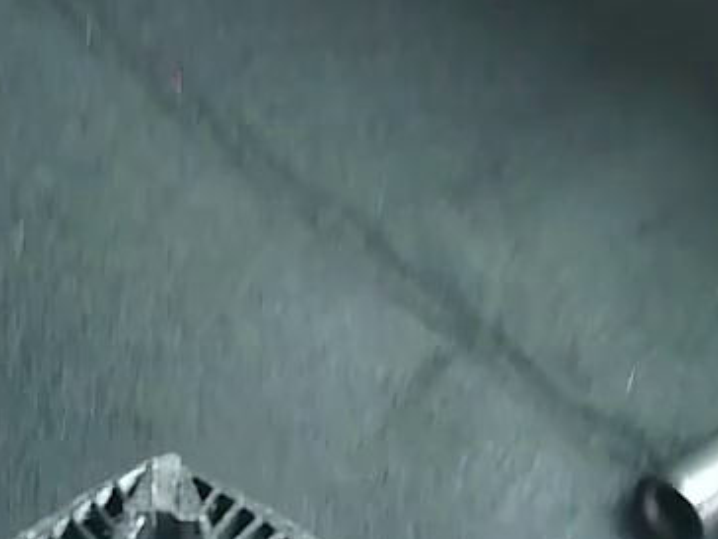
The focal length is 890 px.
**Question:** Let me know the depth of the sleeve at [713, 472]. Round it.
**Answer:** 20cm

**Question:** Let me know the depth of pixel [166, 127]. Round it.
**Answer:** 23cm

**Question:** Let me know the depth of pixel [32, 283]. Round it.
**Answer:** 19cm

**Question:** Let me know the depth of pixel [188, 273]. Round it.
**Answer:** 21cm

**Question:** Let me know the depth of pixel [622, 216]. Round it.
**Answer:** 25cm

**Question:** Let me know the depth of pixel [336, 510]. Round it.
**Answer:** 19cm

